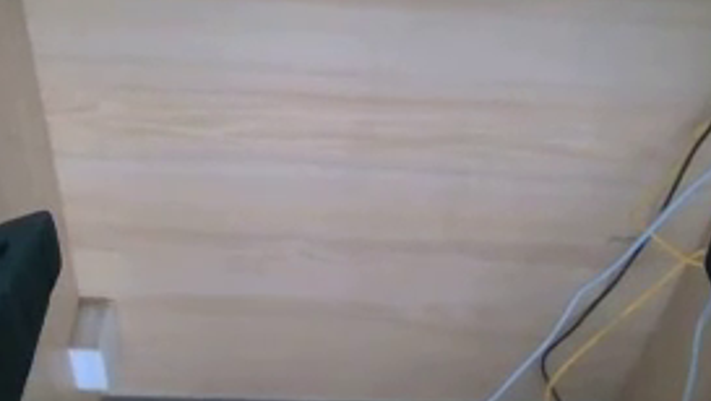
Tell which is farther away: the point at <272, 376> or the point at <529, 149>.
point at <272, 376>
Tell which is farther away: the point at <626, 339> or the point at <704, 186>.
point at <626, 339>
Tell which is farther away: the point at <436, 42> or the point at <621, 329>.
point at <621, 329>
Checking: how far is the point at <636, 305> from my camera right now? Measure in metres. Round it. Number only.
1.03
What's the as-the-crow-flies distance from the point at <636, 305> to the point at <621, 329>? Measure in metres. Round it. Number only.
0.04
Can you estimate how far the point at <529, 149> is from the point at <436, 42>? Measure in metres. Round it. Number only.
0.16
